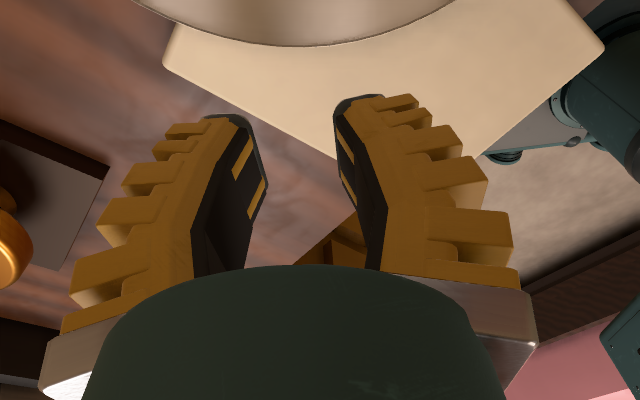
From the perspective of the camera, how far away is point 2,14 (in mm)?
170

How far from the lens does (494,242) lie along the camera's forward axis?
0.216ft

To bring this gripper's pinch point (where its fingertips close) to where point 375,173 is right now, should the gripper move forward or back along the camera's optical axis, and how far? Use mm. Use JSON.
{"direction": "back", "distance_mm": 30}

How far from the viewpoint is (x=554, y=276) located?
175.0 centimetres

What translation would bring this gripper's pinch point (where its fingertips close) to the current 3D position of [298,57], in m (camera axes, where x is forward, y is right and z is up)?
(0.055, -0.003, 0.057)

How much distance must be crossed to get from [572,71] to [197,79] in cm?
19.0

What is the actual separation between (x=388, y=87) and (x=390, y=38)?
0.081 feet

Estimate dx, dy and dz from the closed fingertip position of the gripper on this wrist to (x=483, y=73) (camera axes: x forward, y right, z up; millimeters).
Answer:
(65, 90, 52)

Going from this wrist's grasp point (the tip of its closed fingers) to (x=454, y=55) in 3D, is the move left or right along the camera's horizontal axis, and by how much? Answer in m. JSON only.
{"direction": "right", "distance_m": 0.073}

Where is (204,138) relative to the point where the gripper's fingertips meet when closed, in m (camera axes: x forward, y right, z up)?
(-0.014, -0.026, 0.006)

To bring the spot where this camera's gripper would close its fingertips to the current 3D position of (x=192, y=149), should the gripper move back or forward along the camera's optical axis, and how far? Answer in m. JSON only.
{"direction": "back", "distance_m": 0.017}

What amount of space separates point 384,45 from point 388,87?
2.2 centimetres

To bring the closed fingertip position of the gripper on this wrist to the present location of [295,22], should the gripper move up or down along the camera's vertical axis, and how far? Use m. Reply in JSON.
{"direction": "up", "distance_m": 0.052}

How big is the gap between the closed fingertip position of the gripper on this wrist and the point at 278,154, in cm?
12.0

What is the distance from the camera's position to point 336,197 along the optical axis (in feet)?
0.867

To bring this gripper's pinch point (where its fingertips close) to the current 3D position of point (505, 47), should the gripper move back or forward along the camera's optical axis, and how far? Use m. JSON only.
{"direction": "forward", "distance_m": 0.056}

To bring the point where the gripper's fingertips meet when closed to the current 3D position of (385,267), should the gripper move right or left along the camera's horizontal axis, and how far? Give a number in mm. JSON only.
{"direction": "right", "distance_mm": 19}

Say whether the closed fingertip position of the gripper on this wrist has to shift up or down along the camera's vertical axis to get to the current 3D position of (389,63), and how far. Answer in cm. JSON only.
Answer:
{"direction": "up", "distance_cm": 5.5}

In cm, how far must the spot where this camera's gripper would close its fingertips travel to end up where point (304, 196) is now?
14.5

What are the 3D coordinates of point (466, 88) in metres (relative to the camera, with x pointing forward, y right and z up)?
(0.188, 0.077, 0.058)
